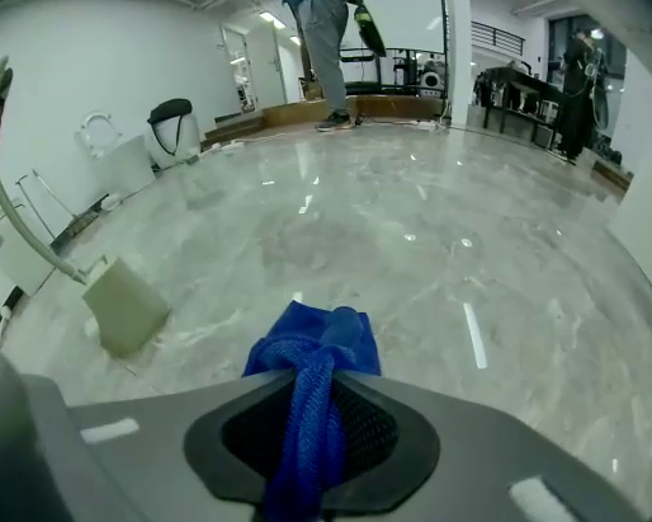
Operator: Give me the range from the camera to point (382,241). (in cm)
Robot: about 28.5 centimetres
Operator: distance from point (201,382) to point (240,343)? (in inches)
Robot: about 2.4 inches
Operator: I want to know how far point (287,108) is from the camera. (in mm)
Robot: about 2214 millimetres
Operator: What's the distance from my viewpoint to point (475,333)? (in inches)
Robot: about 6.5 inches
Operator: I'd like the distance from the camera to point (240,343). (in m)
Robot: about 0.186 metres
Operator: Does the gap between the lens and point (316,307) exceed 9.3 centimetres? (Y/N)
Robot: Y
